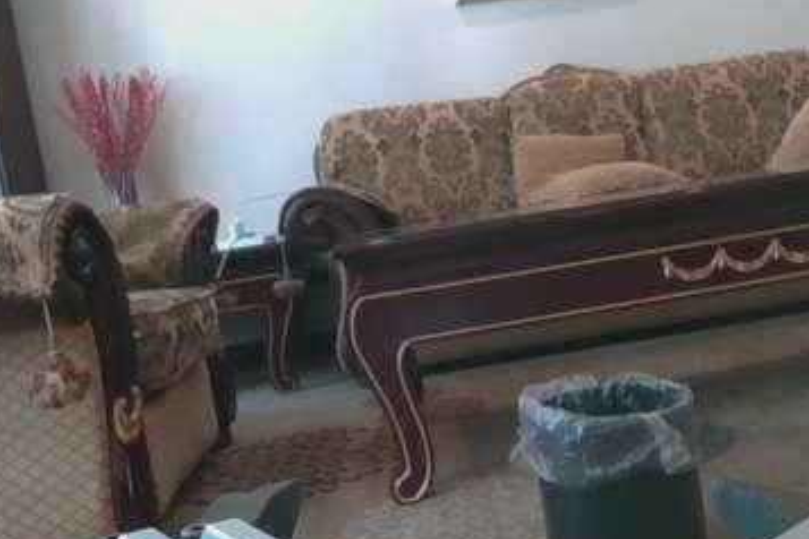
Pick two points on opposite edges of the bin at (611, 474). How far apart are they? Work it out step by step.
Physical span ≈ 20.2 cm
Edges: (535, 480), (695, 468)
Apparent span = √((695 - 535)² + (480 - 468)²) = 160 px
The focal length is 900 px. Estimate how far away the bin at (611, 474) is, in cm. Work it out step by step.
Distance from the camera = focal length × physical span / apparent span = 900 × 20.2 / 160 = 113.6 cm
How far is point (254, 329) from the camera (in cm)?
358.7
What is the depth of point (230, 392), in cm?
238.0
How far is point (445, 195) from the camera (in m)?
3.421
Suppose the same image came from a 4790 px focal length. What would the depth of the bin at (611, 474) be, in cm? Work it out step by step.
Distance from the camera = focal length × physical span / apparent span = 4790 × 20.2 / 160 = 604.7 cm
